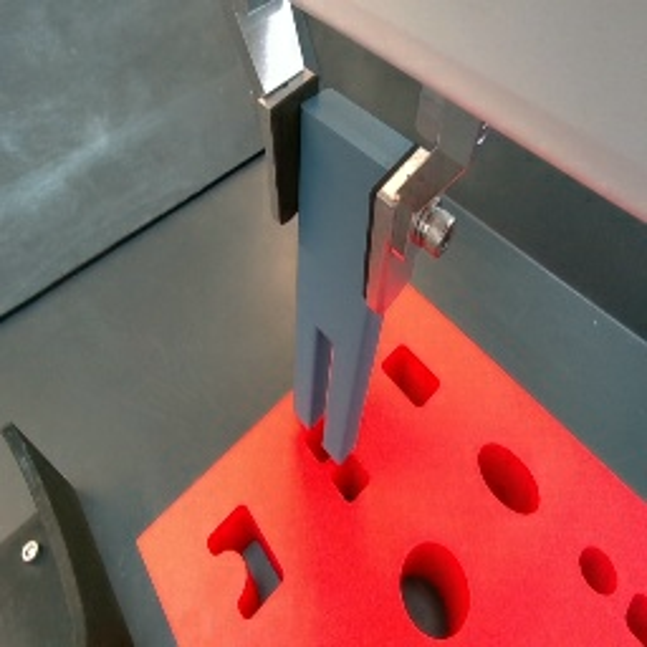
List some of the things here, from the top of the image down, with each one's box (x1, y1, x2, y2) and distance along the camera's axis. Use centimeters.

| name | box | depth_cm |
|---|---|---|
| red board with holes | [139, 291, 647, 647] | 22.2 |
| black plastic bracket | [0, 425, 131, 647] | 24.9 |

